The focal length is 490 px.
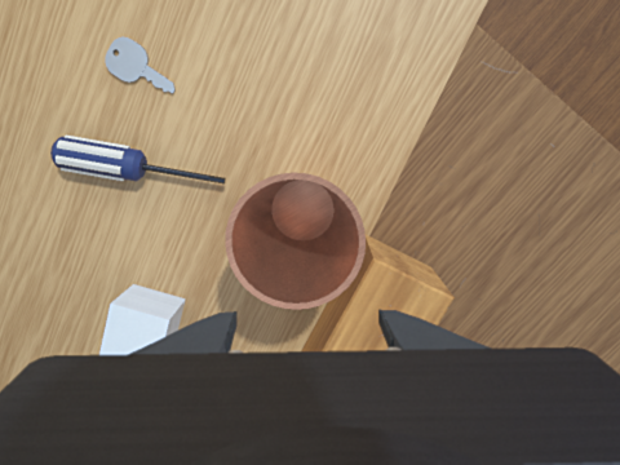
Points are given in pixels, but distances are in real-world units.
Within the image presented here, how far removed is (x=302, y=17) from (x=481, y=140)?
0.433 feet

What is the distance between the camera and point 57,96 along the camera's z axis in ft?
0.999

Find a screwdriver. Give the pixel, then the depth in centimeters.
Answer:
(110,160), 29.2 centimeters

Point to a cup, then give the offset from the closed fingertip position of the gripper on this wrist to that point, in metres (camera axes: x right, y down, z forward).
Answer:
(295,240), offset (-0.009, -0.022, 0.152)

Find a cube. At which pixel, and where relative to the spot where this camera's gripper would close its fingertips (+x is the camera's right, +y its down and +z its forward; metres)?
(140, 319), offset (-0.103, 0.025, 0.134)

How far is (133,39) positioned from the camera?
0.971ft

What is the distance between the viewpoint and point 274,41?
0.294 m

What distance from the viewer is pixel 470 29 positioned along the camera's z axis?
0.290m

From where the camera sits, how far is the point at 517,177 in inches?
12.15

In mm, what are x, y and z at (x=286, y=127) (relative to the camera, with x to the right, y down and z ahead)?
(-15, -66, 305)

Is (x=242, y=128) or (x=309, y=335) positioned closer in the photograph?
(x=242, y=128)

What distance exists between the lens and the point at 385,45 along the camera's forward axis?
0.962ft

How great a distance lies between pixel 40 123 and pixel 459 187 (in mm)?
269

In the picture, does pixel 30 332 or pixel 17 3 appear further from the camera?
pixel 30 332

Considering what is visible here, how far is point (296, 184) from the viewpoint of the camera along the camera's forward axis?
308 mm

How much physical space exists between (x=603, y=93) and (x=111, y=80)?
3.845 ft

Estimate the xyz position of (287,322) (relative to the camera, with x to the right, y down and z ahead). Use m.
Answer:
(-0.015, 0.061, 0.333)

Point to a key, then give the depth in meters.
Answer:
[133, 63], 0.296 meters

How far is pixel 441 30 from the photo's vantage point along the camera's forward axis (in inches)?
11.44

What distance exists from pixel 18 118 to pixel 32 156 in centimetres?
2.5
